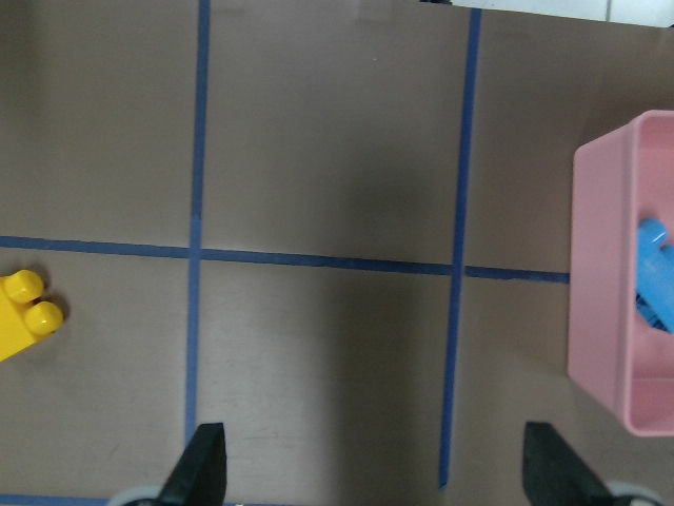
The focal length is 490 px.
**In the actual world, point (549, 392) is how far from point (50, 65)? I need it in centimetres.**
54.7 centimetres

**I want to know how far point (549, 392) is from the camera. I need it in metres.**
0.469 metres

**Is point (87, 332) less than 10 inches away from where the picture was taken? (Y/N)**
N

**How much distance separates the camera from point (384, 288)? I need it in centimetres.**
45.6 centimetres

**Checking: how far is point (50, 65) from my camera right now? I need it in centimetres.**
42.9 centimetres

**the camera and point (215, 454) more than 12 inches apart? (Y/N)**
N

